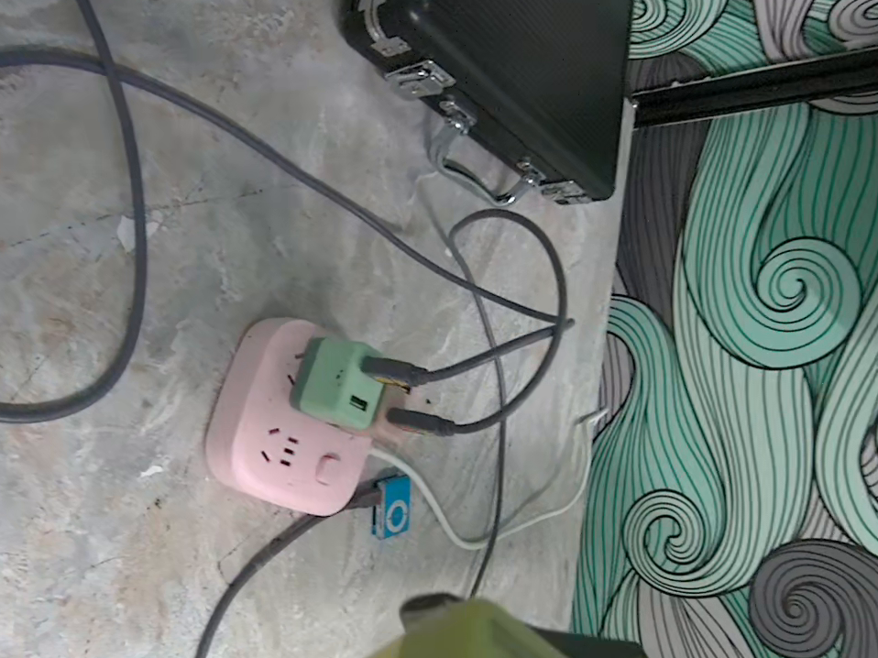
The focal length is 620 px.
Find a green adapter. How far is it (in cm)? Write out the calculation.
Position in the image: (343, 385)
Edges: (299, 369), (384, 395)
Size in the image = sqrt((384 - 299)**2 + (395 - 369)**2) = 89 px
Real size ~ 4.9 cm
Distance from the camera = focal length * real size / size in the image = 620 * 4.9 / 89 = 34.1 cm
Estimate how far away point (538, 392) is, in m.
0.624
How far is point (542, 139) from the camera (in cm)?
47.8
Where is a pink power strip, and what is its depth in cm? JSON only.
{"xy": [285, 437], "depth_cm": 34.7}
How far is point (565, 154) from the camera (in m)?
0.504
